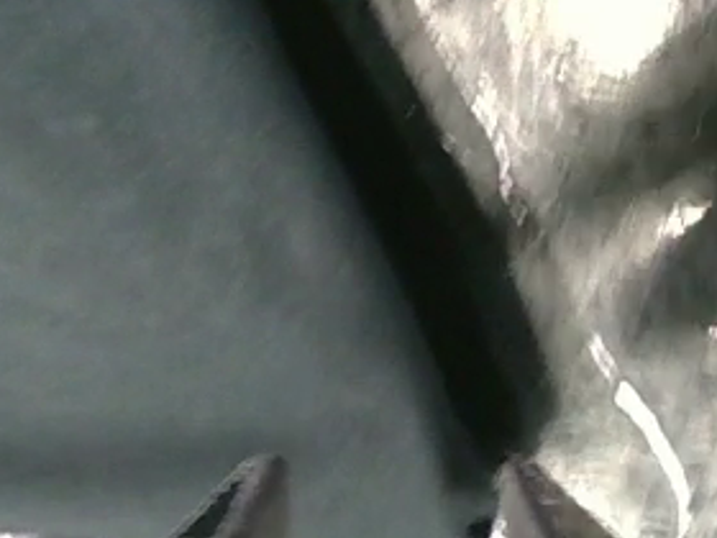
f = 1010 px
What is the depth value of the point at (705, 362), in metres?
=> ~0.148 m
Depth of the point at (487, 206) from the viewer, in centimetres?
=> ~15.6 cm
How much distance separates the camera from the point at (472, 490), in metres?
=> ~0.186 m
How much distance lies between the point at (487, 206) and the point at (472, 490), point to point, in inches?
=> ~2.3 in
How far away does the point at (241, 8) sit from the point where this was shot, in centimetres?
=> ~15.4 cm
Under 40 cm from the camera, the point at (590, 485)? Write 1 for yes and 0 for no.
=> 1
